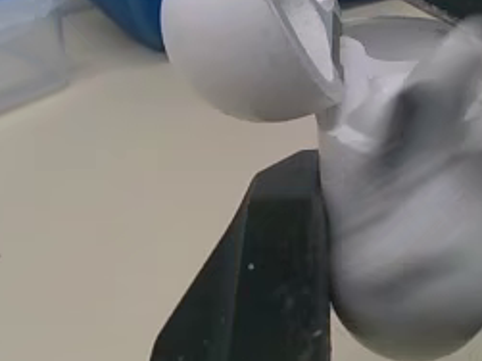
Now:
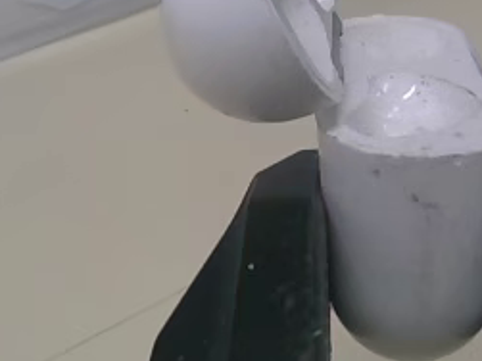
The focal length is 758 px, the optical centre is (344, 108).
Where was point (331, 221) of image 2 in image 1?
on the gripper
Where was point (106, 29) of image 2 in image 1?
out of view
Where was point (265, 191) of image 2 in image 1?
on the gripper
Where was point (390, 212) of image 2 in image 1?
moved
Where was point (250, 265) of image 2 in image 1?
on the gripper
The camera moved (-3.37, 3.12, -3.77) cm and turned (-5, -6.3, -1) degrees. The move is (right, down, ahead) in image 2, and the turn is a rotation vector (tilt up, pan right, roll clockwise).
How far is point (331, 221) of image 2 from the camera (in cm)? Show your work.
In image 1: it moves with the camera, so can't triangulate
Depth by eye ≈ 7.9 cm
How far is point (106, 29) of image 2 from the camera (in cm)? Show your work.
In image 1: out of view, so can't triangulate
Depth by eye ≈ 47.7 cm
